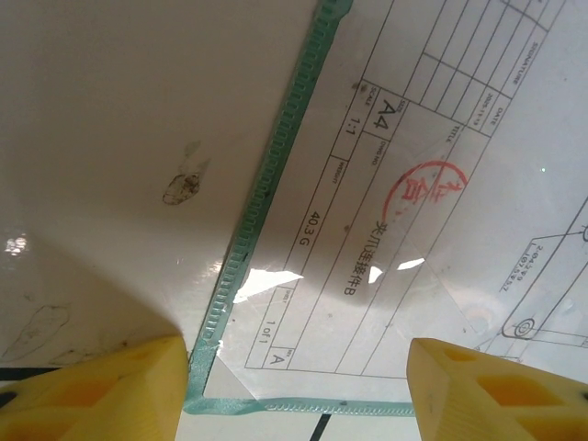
Input: How far off is the surface at x=382, y=353 from the ribbed green strip at x=266, y=184? I need it in cm.
Output: 7.0 cm
Input: If I'm looking through this camera, how far away is the round red stamp at x=424, y=189? I need it in cm.
Output: 9.1 cm
Input: Find the depth of the ribbed green strip at x=266, y=184. I need it in cm.
Output: 7.9 cm
Input: What's the as-the-crow-flies distance from the surface at x=251, y=244 to the round red stamp at x=424, y=189? I need it in cm.
Output: 4.5 cm
